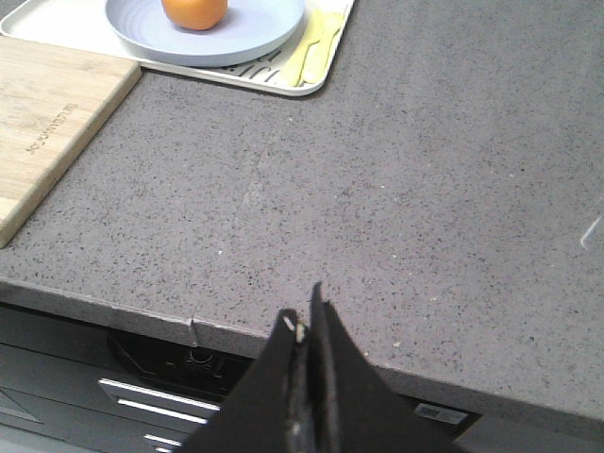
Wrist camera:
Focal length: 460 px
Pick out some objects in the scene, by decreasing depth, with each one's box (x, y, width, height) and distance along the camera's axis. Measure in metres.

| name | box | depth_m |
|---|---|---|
| light blue plate | [106, 0, 199, 67] | 0.558 |
| white tray | [0, 0, 355, 96] | 0.551 |
| yellow plastic utensil | [302, 12, 42, 71] | 0.505 |
| yellow plastic utensil | [279, 9, 45, 78] | 0.495 |
| wooden cutting board | [0, 36, 141, 211] | 0.449 |

